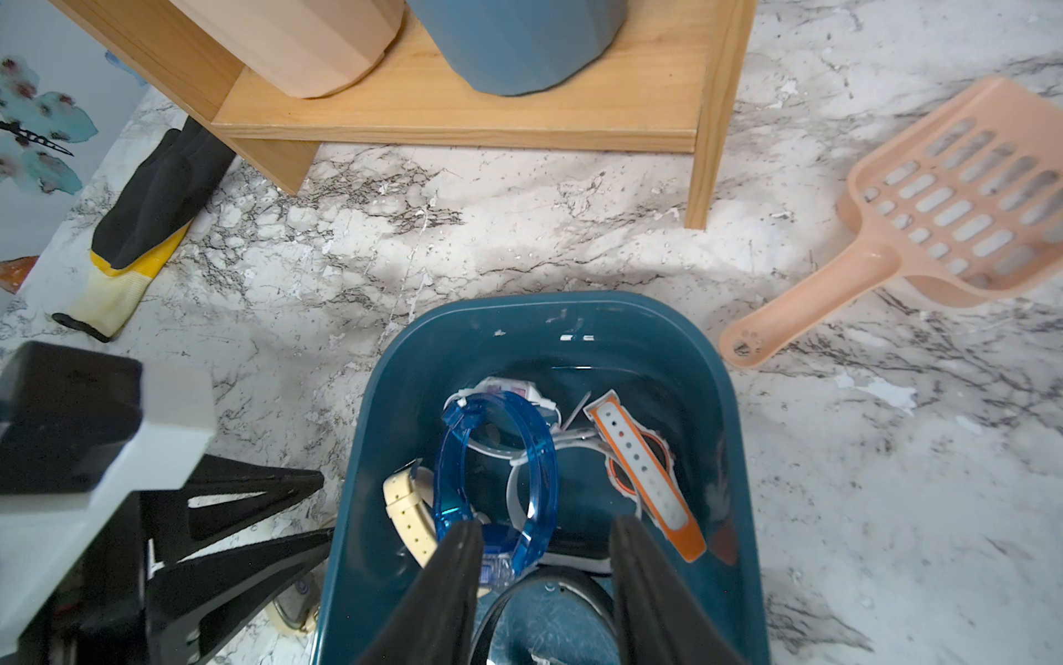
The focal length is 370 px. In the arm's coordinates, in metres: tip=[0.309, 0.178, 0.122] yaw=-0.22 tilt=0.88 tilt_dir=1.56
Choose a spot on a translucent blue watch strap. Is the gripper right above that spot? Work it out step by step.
Translucent blue watch strap: at (515, 548)
Where the gripper would land: (587, 519)
Error right in the image ≈ -0.026 m
Error up in the image ≈ -0.009 m
Image right, in the arm's axes = (cos(yaw), sin(yaw)) = (cos(-0.22), sin(-0.22)) = (0.976, -0.218)
Image up, in the arm's axes = (-sin(yaw), cos(yaw)) = (0.218, 0.976)
Move = error right × image right + error up × image up = -0.026 × (0.976, -0.218) + (-0.009) × (0.218, 0.976) = (-0.027, -0.003) m
New position = tip + move = (0.309, 0.178) + (-0.027, -0.003) = (0.282, 0.175) m
Distance to move = √((-0.027)² + (-0.003)²) = 0.027 m
Lined up (within 0.02 m)? 0.027 ≥ 0.02, so no
